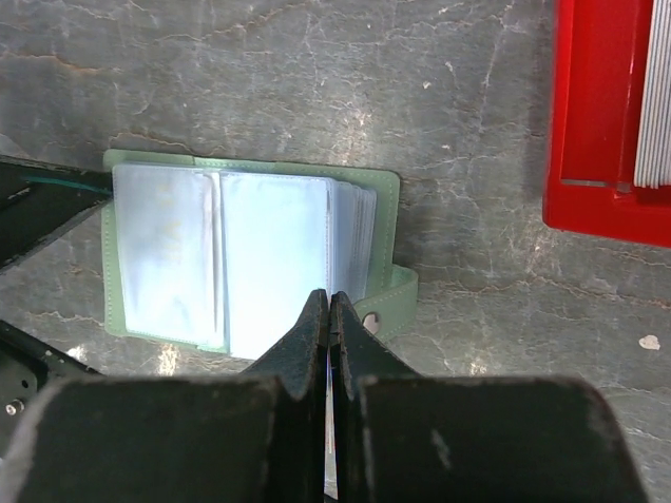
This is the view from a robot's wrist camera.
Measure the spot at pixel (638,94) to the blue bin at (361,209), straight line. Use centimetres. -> Not in frame
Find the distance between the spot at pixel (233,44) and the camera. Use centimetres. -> 18.8
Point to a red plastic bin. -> (600,124)
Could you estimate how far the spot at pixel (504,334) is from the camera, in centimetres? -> 18.0
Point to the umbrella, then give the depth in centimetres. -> No umbrella in this image
